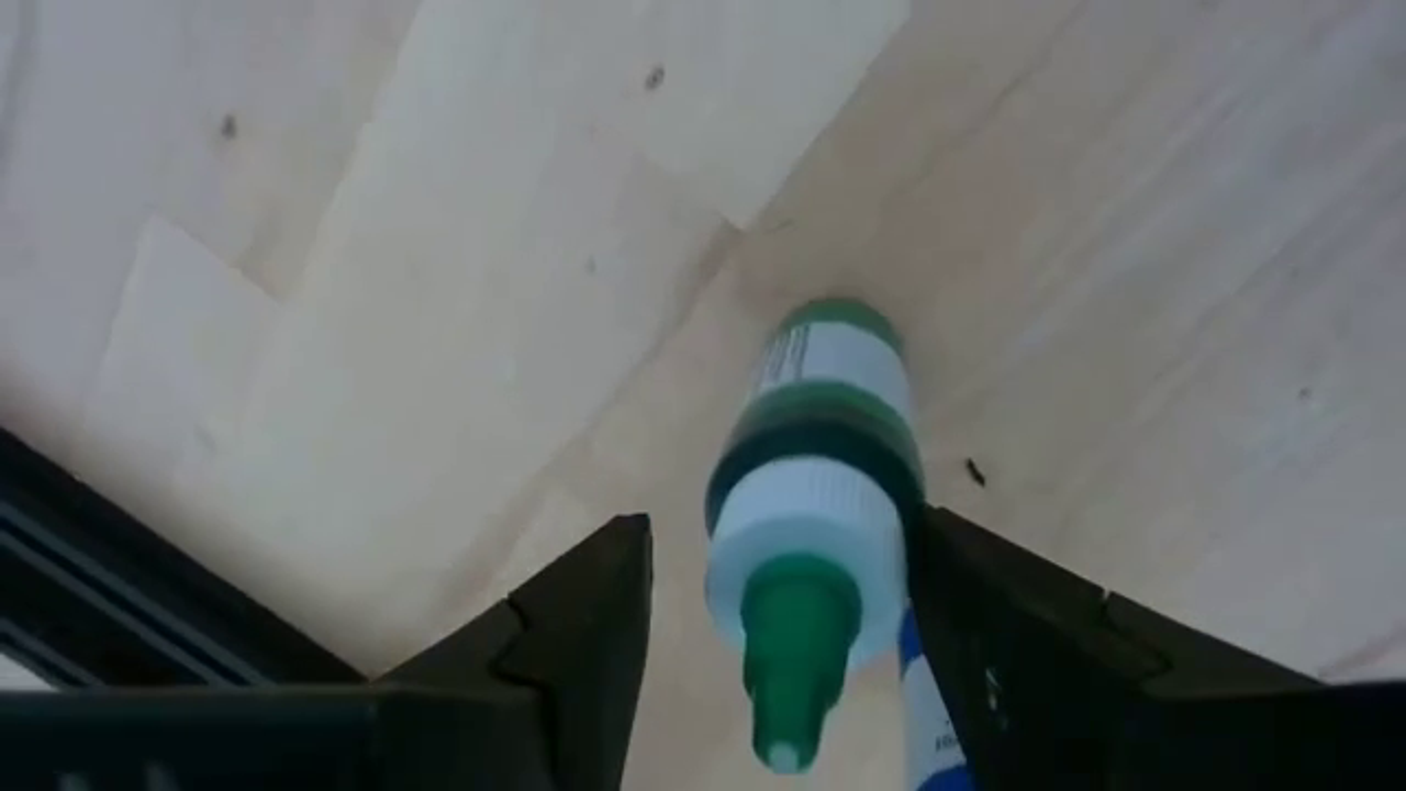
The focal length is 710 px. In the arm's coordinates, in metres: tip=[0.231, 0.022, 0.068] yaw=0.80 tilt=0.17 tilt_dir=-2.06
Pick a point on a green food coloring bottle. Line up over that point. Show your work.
Green food coloring bottle: pixel (809, 510)
Spot straight below the gripper: (775, 526)
Gap right in the image ≈ 0.006 m
Gap up in the image ≈ 0.011 m
Image right, in the arm's axes = (cos(yaw), sin(yaw)) = (cos(0.80), sin(0.80)) = (0.697, 0.717)
Image up, in the arm's axes = (-sin(yaw), cos(yaw)) = (-0.717, 0.697)
Move = gap right × image right + gap up × image up = 0.006 × (0.697, 0.717) + 0.011 × (-0.717, 0.697) = (-0.004, 0.012) m
Goal = tip + move = (0.231, 0.022) + (-0.004, 0.012) = (0.227, 0.034) m
Distance to move = √((-0.004)² + 0.012²) = 0.013 m
Lined up before the move (within 0.02 m)? 0.013 < 0.02, so yes
